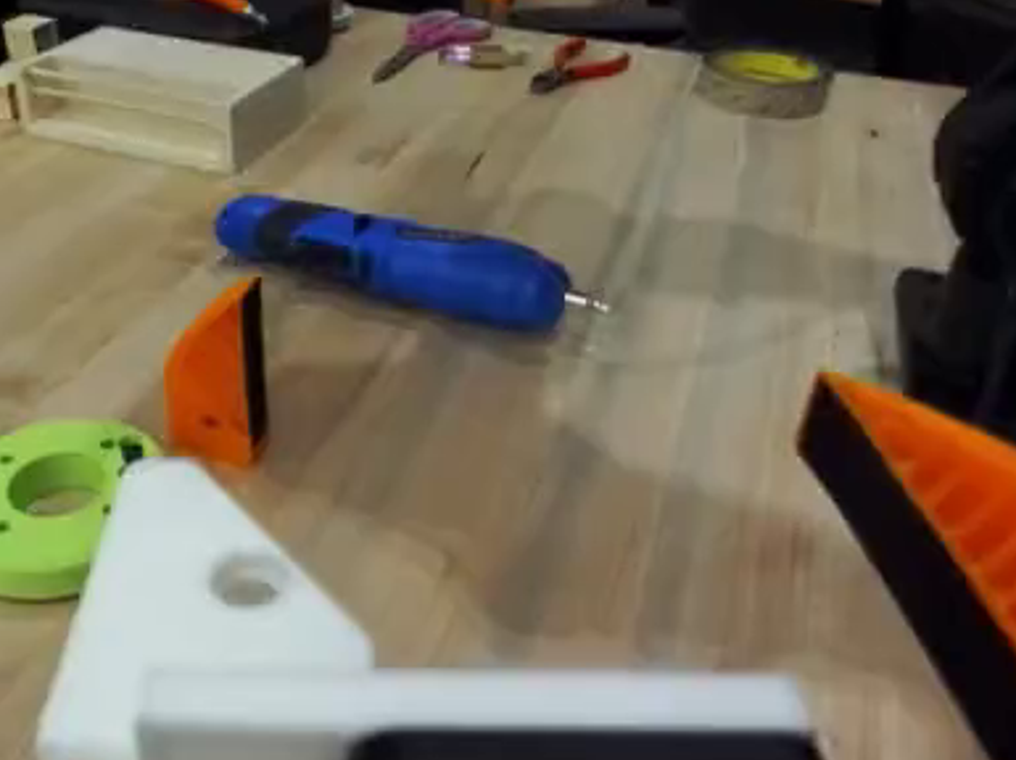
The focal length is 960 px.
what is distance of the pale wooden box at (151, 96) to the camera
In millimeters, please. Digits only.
683
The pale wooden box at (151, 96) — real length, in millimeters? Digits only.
212
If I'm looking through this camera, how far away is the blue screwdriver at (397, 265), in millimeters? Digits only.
510
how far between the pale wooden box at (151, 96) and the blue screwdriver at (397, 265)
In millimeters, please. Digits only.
276
